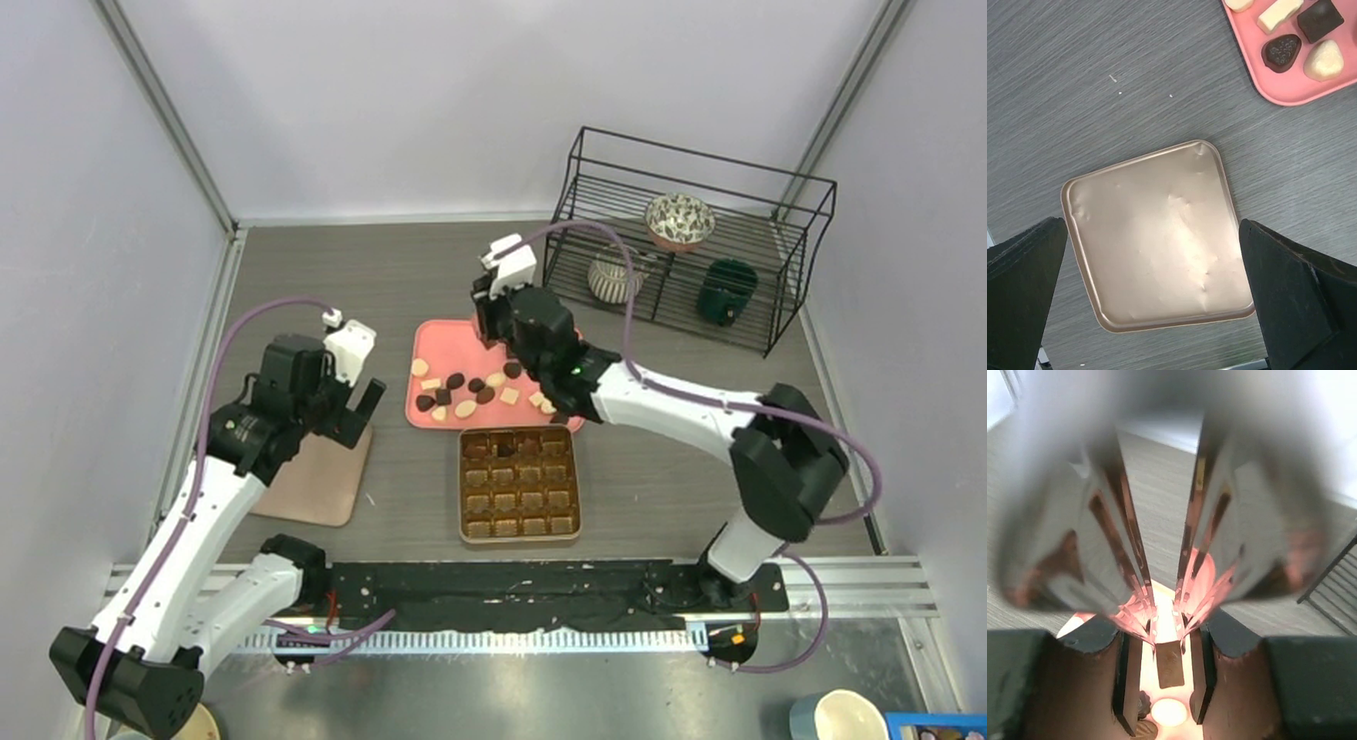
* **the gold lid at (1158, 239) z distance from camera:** 12.9 inches
